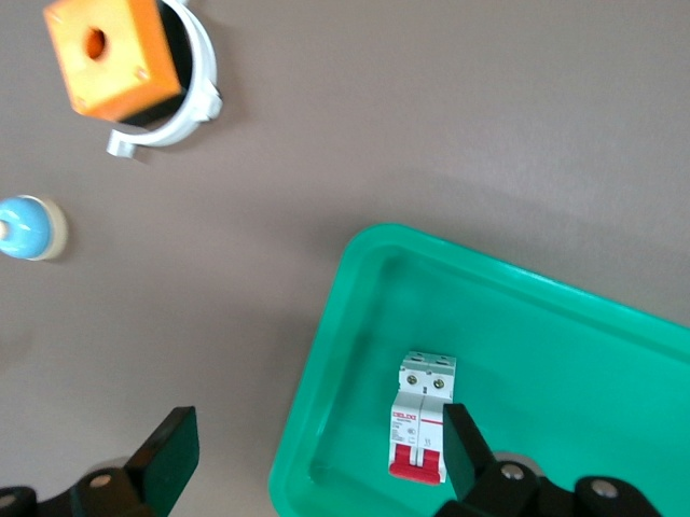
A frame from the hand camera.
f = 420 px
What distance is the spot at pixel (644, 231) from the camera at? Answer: 26.8 centimeters
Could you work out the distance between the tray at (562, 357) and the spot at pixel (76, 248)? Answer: 44.2 centimeters
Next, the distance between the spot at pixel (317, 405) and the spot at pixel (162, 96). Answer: 26.6 centimeters
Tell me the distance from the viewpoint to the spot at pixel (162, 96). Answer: 31.4 centimeters
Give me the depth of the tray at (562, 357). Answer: 29.1 centimeters
